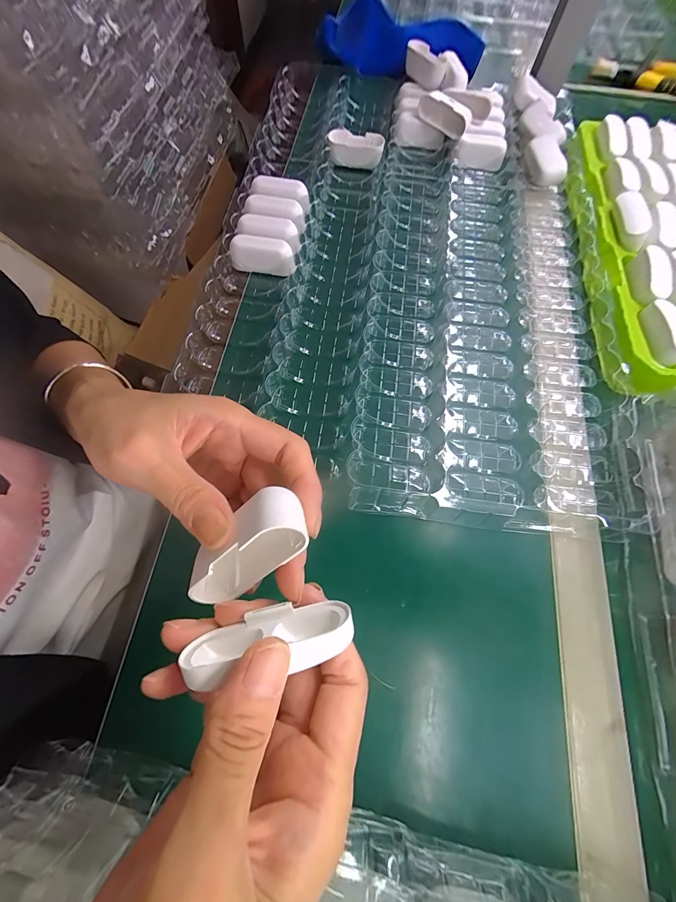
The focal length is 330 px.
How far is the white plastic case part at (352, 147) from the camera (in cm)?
39.7
